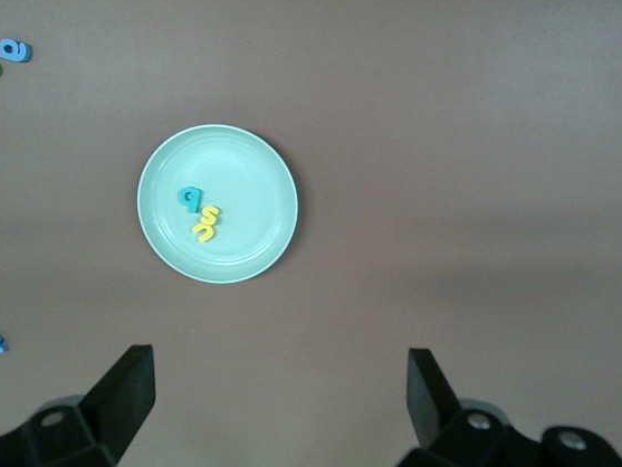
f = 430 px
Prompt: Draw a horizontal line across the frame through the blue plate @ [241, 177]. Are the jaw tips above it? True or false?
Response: False.

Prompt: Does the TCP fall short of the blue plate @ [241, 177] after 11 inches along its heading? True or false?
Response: True.

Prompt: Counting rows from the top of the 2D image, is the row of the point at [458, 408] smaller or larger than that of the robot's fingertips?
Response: Larger.

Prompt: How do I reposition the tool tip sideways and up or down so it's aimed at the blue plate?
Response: 3.0 inches left, then 1.8 inches up.

